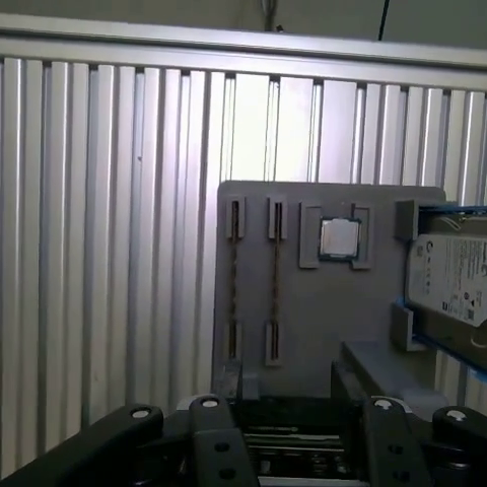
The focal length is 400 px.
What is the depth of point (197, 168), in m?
0.36
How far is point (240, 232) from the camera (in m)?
0.33
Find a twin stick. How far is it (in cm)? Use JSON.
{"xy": [275, 279], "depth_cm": 35.6}
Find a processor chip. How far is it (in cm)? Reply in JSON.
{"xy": [339, 240], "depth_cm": 34.8}
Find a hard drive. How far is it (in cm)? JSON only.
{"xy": [466, 294], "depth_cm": 27.0}
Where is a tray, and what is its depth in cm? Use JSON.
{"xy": [339, 305], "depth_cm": 36.3}
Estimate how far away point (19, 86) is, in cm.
34.4
